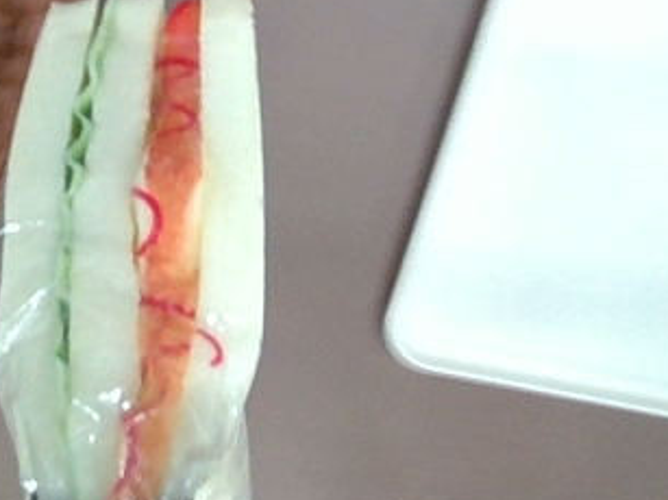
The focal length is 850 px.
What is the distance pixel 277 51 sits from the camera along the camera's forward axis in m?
0.441

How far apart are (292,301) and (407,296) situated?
68 millimetres

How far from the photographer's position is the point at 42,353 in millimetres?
141

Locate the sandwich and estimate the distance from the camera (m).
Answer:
(129,294), 0.146 m

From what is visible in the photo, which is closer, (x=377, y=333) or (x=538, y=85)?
(x=538, y=85)

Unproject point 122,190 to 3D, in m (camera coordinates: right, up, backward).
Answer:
(-0.040, 0.011, -0.157)

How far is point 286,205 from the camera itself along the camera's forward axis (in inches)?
18.96

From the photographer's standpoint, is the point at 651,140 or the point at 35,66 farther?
the point at 651,140

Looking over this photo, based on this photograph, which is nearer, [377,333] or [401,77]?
[401,77]

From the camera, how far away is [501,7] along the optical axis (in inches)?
17.18

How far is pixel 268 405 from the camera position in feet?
1.781

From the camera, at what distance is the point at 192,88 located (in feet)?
0.563

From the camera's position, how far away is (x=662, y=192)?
49.6 cm

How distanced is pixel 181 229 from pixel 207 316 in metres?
0.017

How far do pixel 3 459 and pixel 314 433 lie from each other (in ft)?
0.671

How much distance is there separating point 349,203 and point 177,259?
0.337 meters

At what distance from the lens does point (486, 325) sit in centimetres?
52.5

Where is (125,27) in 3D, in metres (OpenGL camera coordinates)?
(-0.047, 0.050, -0.182)
